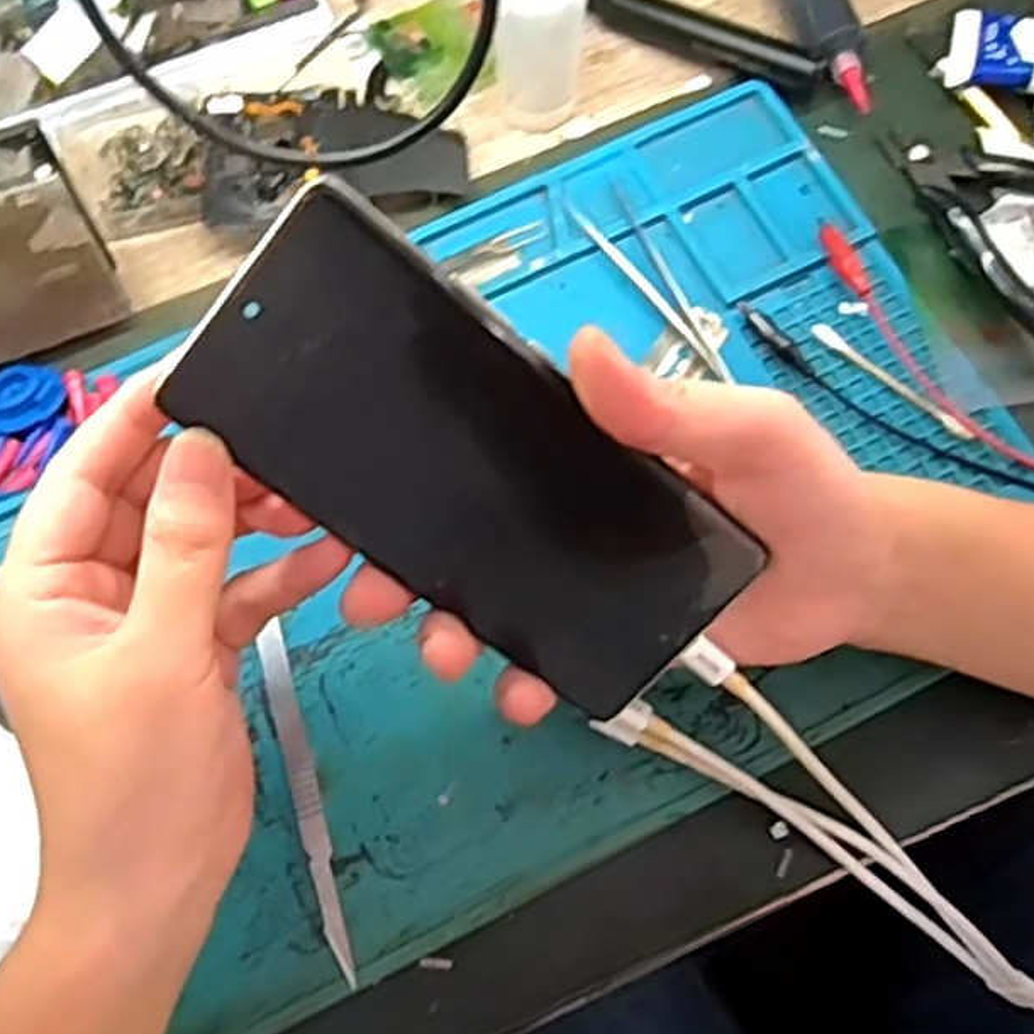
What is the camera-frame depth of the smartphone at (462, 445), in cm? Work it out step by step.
Edges: (230, 283), (685, 650)
True size across the line of sight ≈ 16.0 cm
Size in the image = sqrt((685 - 230)^2 + (650 - 283)^2) = 585 px
Focal length ≈ 1030 px
Distance from the camera = focal length * true size / size in the image = 1030 * 16.0 / 585 = 28.2 cm
